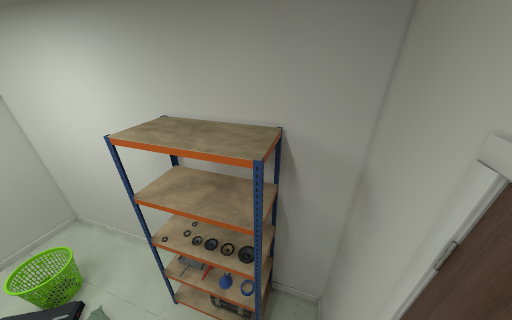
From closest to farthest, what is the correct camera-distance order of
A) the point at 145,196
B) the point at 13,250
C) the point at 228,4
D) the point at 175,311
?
1. the point at 228,4
2. the point at 145,196
3. the point at 175,311
4. the point at 13,250

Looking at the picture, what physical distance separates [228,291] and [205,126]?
4.313 ft

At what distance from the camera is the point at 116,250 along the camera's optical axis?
7.845ft

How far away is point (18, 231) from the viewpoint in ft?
7.394

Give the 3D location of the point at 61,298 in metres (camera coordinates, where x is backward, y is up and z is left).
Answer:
(-1.888, -1.412, 1.983)

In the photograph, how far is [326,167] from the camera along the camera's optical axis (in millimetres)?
1185

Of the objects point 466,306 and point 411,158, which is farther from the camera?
point 411,158

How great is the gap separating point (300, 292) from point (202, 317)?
3.222ft

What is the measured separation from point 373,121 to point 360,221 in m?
0.544

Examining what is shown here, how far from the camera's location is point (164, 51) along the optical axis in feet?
3.843

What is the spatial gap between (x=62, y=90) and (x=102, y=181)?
39.16 inches

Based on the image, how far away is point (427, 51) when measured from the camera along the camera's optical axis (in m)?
0.607

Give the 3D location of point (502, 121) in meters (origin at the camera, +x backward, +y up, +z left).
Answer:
(-0.327, 0.068, -0.435)

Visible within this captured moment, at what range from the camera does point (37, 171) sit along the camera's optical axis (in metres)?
2.334

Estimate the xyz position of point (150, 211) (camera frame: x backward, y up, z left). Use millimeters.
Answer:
(-2101, -584, 1197)

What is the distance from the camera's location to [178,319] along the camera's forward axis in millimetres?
1757

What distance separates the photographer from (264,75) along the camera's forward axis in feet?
3.441

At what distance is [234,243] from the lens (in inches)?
54.89

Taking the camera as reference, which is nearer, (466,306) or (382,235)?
(466,306)

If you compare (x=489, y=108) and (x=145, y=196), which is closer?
(x=489, y=108)

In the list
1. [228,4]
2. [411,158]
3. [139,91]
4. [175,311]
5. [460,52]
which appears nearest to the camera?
[460,52]

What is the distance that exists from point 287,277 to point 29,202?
3234 mm

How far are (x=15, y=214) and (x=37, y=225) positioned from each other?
28.5 centimetres
